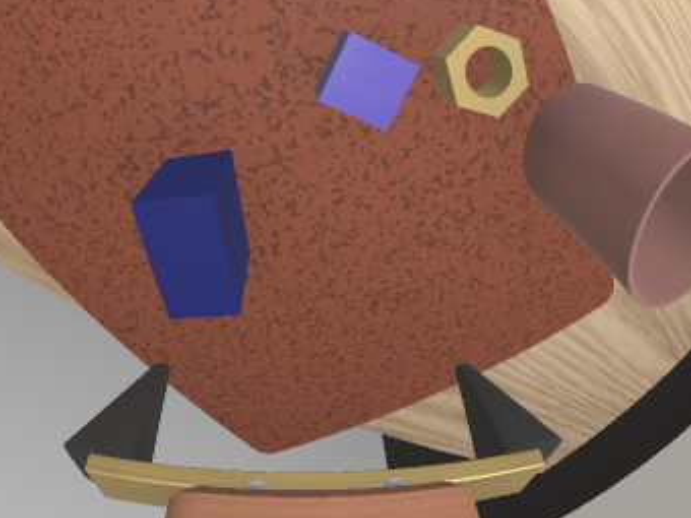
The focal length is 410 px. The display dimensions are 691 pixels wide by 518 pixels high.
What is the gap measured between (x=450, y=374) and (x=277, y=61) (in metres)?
0.251

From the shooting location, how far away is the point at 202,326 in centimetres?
25.3

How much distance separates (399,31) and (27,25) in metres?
0.186

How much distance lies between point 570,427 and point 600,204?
359mm

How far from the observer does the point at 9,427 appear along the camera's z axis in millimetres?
343

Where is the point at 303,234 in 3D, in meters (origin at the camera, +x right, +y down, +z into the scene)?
(-0.023, -0.013, 0.224)

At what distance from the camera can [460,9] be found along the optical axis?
16.6cm

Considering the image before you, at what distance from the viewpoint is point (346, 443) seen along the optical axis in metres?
0.708

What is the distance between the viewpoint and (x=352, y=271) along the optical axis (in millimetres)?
241

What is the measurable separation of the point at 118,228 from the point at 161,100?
0.080m

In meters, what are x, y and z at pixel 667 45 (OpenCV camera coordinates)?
(0.210, -0.127, 0.180)

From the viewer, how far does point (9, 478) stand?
0.302 metres

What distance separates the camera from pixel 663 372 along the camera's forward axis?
14.77 inches

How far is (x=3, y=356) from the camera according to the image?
39.7cm

